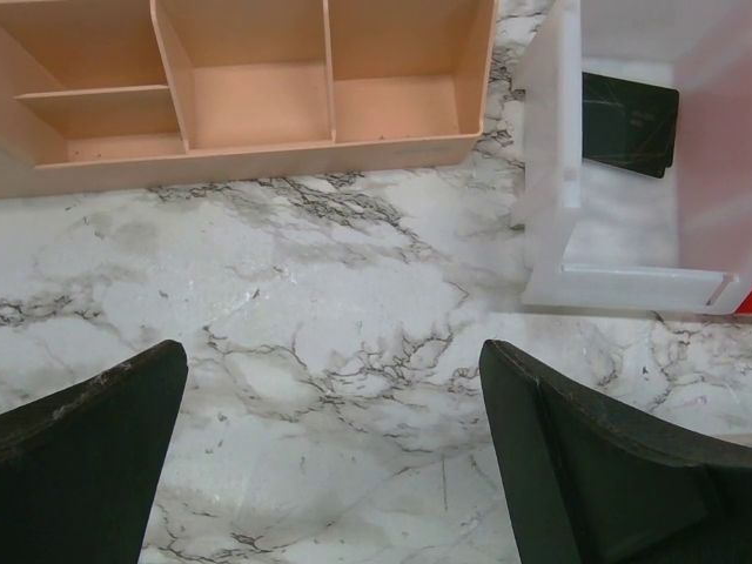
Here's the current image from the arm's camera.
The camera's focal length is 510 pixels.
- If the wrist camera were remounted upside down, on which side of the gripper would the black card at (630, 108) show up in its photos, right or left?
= left
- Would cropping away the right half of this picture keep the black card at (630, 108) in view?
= no
